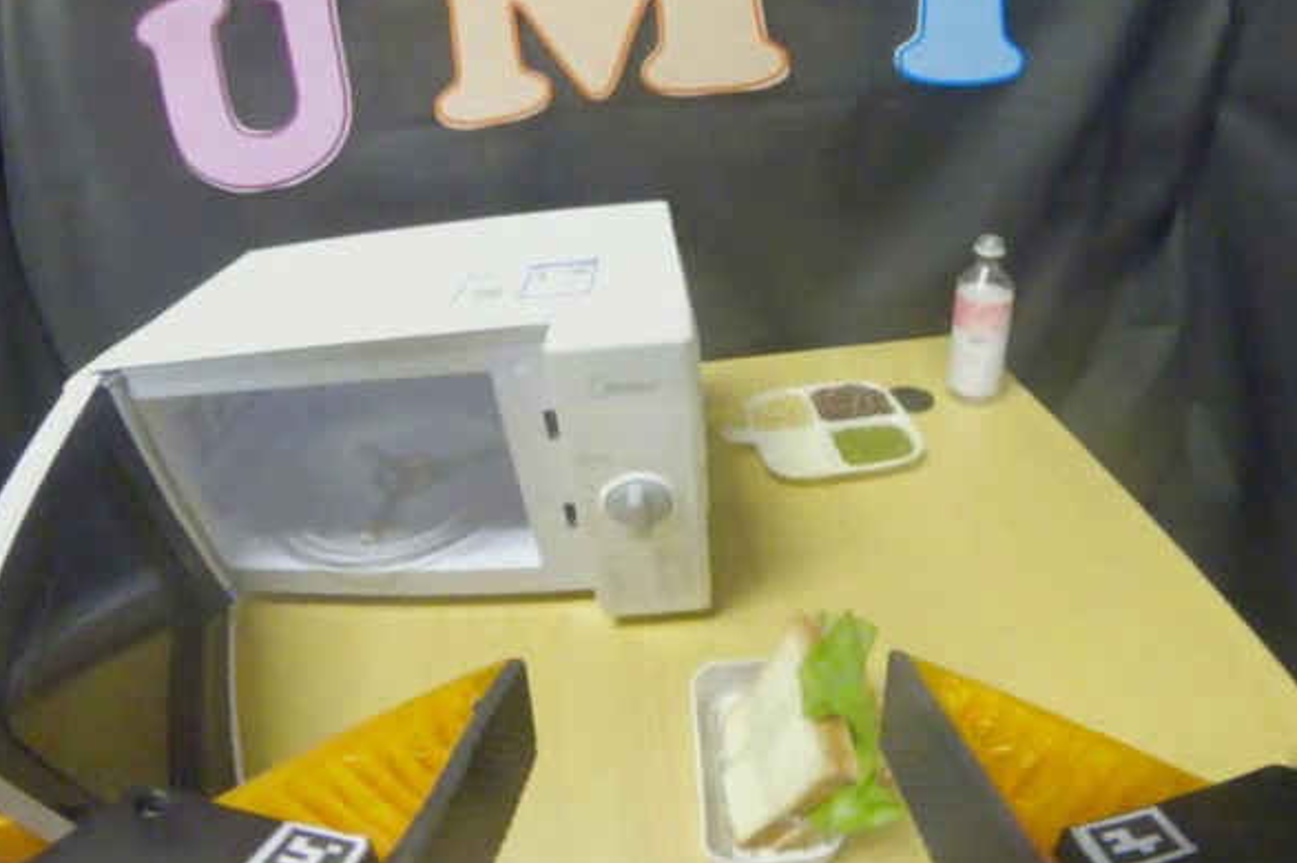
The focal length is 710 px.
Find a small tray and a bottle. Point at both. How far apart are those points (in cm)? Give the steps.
Small tray: at (833, 432), depth ≈ 66.4 cm
Bottle: at (979, 321), depth ≈ 66.0 cm
Gap across the image ≈ 19.2 cm
Depth gap = 66.4 − 66.0 = 0.4 cm
Total distance = √(gap across the image² + depth gap²) = √(19.2² + 0.4²) = 19.2 cm
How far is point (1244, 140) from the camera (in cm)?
63.0
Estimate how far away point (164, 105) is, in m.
0.588
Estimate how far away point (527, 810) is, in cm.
33.8
